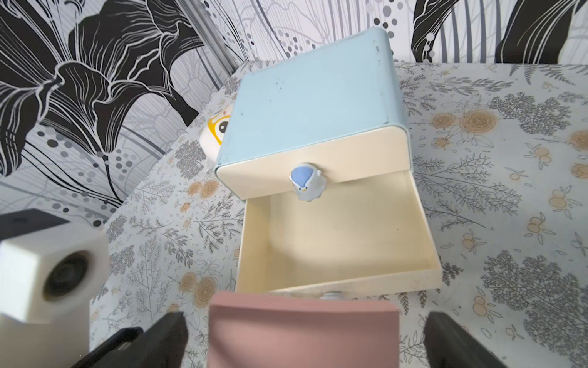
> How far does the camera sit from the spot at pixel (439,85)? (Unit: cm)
39.1cm
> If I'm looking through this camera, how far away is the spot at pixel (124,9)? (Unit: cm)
56.8cm
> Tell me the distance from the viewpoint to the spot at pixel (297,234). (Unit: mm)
282mm
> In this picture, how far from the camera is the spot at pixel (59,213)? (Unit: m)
0.578m
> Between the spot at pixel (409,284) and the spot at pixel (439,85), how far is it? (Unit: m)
0.319m
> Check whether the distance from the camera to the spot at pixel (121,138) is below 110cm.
yes
